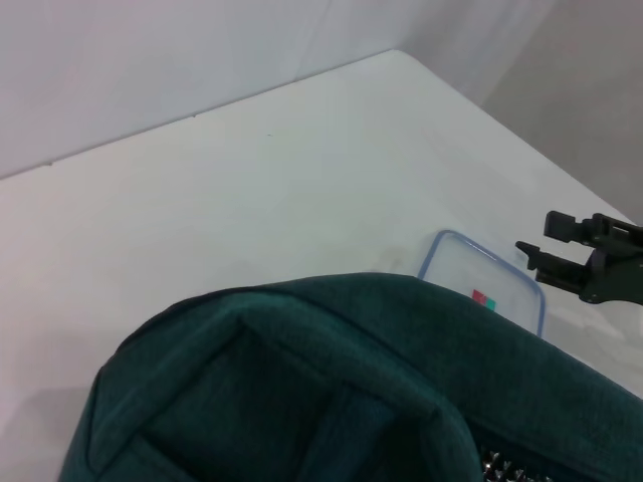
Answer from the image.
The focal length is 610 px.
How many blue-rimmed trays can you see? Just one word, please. One
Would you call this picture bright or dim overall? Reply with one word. Bright
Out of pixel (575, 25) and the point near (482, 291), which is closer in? The point near (482, 291).
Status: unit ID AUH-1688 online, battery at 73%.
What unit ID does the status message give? AUH-1688
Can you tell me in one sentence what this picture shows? A dark green piece of fabric fills the foreground of a white surface, with a blue-rimmed clear tray and a black gripper on the right.
